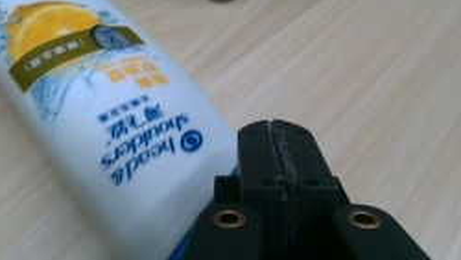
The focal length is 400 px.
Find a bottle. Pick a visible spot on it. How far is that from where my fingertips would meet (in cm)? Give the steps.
Where the fingertips would meet: pixel (270, 154), depth ≈ 11.4 cm
Bottle: pixel (137, 137), depth ≈ 12.6 cm
Ahead = object depth - fingertip depth = 12.6 - 11.4 = 1.2 cm
Right of the fingertips ≈ -4.1 cm
Down from the fingertips ≈ -0.4 cm
Total distance = √(ahead² + right² + down²) = √(1.2² + (-4.1)² + (-0.4)²) = 4.3 cm
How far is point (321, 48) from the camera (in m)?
0.212
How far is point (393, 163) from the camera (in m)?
0.176
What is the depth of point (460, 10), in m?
0.245
